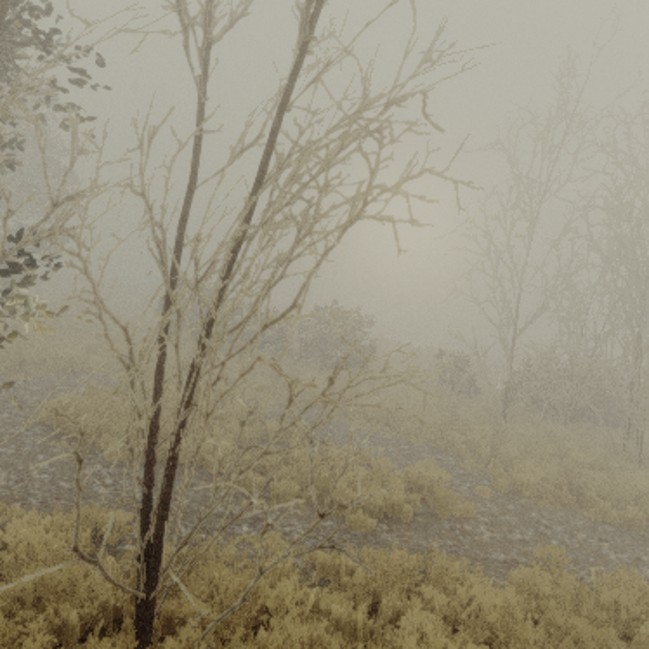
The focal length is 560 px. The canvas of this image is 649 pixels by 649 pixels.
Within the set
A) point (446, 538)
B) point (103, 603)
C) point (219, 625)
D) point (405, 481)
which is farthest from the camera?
point (405, 481)

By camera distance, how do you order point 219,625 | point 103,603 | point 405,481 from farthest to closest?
point 405,481, point 103,603, point 219,625

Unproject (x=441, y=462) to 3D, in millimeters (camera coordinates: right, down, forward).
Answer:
(3353, 3739, 15607)

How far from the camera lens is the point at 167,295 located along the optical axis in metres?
6.86

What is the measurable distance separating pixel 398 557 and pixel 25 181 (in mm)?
28553

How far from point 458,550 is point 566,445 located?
9.76 meters

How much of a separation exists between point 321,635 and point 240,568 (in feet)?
7.61

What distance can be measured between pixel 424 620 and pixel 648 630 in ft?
10.8

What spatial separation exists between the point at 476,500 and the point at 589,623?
528 cm

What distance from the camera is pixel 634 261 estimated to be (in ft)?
64.8

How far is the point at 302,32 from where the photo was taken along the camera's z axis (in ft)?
18.1

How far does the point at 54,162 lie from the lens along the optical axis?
1185 inches

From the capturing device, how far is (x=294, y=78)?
5640 mm

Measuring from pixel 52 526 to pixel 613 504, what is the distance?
469 inches

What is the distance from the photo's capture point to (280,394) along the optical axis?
21151 millimetres

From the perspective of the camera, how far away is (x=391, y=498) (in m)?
11.2

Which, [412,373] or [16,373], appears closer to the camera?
[412,373]

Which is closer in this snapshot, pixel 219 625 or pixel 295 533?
pixel 219 625

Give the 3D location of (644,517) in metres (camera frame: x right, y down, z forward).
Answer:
(7.22, 4.32, 12.07)

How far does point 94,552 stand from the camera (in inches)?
337

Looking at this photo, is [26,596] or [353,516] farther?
[353,516]

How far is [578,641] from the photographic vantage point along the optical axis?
719cm

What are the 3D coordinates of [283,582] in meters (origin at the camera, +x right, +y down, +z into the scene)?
(-0.39, 2.98, 7.16)
